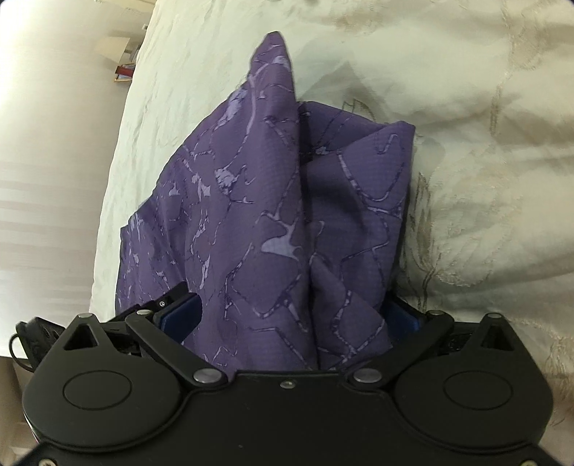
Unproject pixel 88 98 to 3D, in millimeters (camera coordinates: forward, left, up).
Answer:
(1253, 1295, 889)

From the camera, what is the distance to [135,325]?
74mm

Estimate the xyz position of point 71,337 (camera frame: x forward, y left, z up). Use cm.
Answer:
(6.4, 7.3, -3.5)

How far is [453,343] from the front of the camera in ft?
0.233

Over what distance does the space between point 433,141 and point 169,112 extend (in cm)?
39.8

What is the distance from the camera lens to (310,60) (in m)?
0.147

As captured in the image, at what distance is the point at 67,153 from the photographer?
1151 millimetres

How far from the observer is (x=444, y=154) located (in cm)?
8.6

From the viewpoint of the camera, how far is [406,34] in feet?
0.318

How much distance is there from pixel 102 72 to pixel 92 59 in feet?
0.482

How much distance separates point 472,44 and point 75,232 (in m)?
1.685

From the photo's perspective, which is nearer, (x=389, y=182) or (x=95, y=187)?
(x=389, y=182)

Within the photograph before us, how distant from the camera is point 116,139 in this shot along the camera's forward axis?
55.66 inches

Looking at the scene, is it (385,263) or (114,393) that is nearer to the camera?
(114,393)

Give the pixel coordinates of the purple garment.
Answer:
[268,213]

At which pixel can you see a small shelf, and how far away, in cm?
[120, 64], 128.0 cm

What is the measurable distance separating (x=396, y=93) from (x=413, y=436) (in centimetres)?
12.4

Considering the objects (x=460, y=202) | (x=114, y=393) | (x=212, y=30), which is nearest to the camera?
(x=114, y=393)

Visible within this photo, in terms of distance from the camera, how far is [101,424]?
0.035 meters
